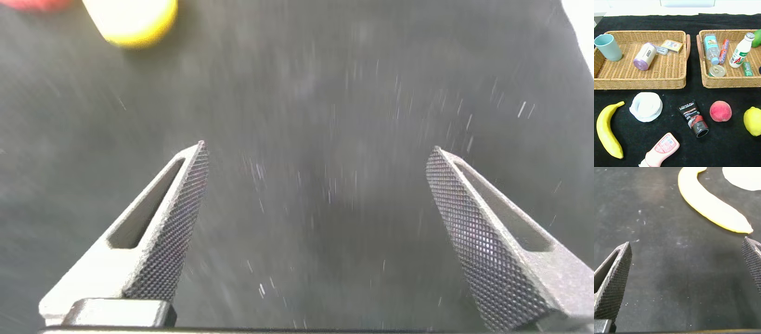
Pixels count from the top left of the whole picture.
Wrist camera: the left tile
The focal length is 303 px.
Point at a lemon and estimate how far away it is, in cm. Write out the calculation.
Pixel: (130, 18)
Edges: (95, 24), (172, 24)
Apparent size = 172 - 95 = 77 px
Actual size: about 5.9 cm
Distance = focal length * actual size / apparent size = 303 * 5.9 / 77 = 23.2 cm
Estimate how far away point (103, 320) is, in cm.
6.2
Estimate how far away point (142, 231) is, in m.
0.086
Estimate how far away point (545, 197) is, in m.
0.208
